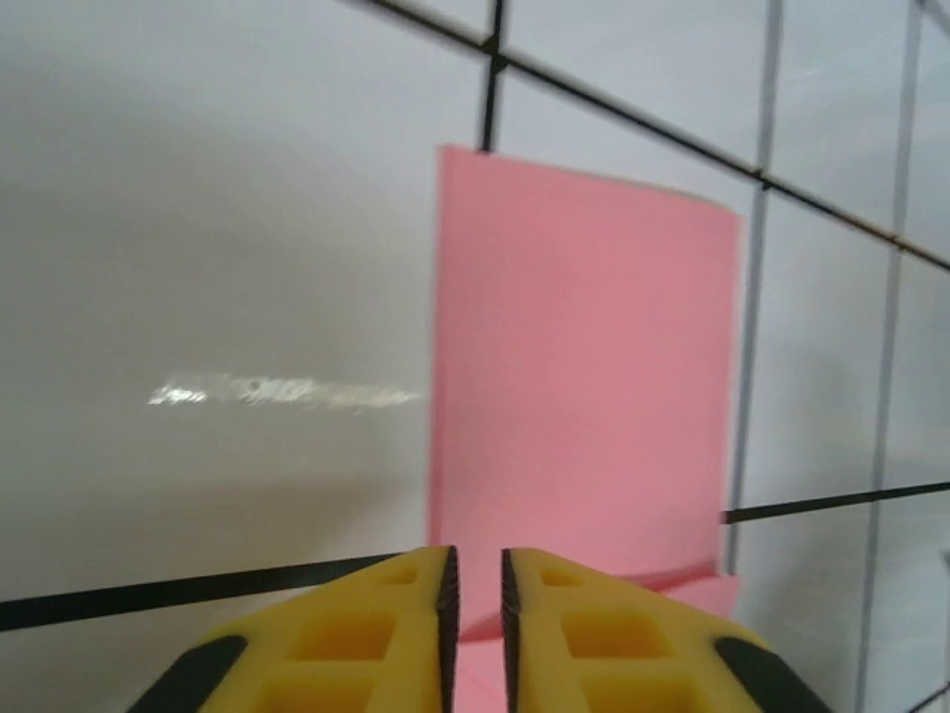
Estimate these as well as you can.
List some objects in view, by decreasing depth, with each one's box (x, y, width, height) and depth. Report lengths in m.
- pink sticky note: [429, 149, 310, 491], 0.134 m
- pink sticky note: [453, 637, 53, 76], 0.122 m

